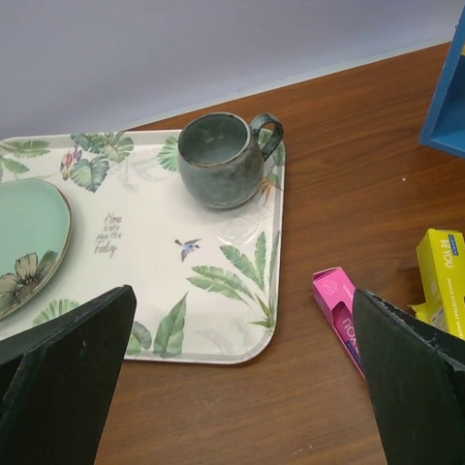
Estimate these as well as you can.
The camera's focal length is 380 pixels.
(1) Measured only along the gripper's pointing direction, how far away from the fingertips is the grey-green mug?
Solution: 29 cm along the approach axis.
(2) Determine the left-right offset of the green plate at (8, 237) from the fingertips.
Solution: About 31 cm to the left, I think.
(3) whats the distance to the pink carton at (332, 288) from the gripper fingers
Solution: 23 cm away.
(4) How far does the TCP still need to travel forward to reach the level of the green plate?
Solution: The green plate is 23 cm ahead.
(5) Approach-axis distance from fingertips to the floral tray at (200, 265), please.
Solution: That'd be 18 cm.
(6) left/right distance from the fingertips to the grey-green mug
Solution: Roughly 4 cm to the left for the grey-green mug.
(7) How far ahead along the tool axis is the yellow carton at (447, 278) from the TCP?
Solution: 10 cm or so.
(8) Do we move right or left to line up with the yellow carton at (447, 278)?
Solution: For the yellow carton at (447, 278), it's right.
